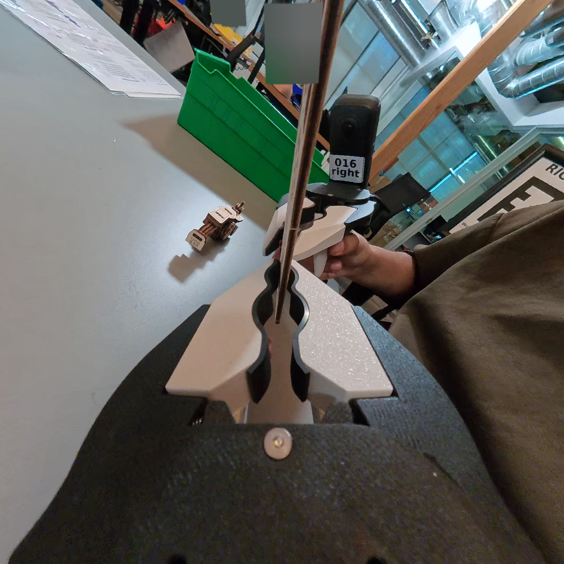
Of the green bin at (241, 122) and the thin dark strip at (300, 152), the one sitting further away is the green bin.
The spot at pixel (338, 266) sits deeper in the scene than the spot at pixel (181, 258), by 5.0 cm.
In camera coordinates, the spot at pixel (561, 493) has a depth of 14.3 cm.
The photo places the spot at pixel (140, 30) at a depth of 229.3 cm.
